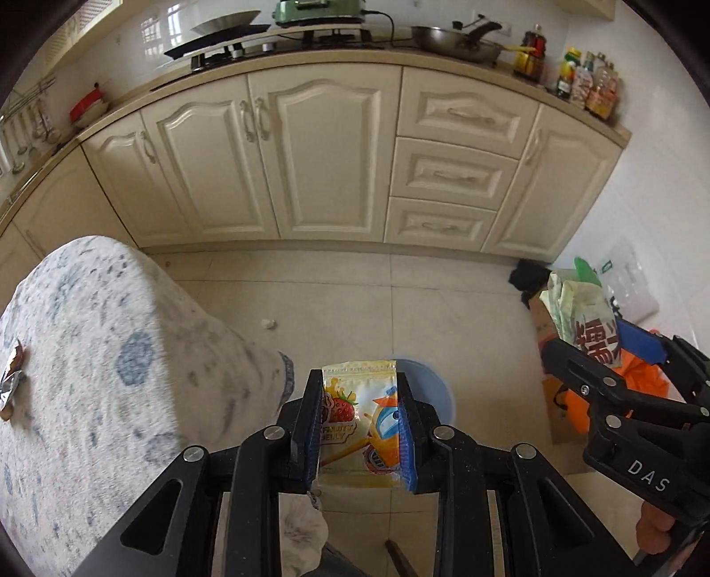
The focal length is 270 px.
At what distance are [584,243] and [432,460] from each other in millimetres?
1144

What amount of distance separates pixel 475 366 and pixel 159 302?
874mm

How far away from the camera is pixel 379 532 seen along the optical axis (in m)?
0.574

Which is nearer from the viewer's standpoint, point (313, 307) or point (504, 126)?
point (504, 126)

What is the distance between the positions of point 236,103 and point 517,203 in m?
0.929

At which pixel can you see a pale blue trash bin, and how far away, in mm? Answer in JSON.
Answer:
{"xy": [437, 395], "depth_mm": 625}

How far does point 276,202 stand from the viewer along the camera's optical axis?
872mm

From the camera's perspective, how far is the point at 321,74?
489 millimetres

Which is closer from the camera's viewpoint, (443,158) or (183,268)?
(443,158)

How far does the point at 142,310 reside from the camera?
0.555 feet

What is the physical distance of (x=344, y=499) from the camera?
62.6cm

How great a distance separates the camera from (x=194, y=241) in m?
1.037

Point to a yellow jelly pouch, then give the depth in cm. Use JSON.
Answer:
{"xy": [357, 416], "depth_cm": 10.4}

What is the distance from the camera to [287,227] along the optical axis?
3.192 feet

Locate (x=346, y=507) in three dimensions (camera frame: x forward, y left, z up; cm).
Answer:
(61.4, 2.2, -53.3)

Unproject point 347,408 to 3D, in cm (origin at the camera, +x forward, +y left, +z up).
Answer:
(10.7, 0.3, -3.9)

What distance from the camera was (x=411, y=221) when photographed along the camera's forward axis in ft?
3.019

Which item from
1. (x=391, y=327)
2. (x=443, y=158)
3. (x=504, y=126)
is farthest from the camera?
(x=391, y=327)

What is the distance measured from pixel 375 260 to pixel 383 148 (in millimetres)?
452
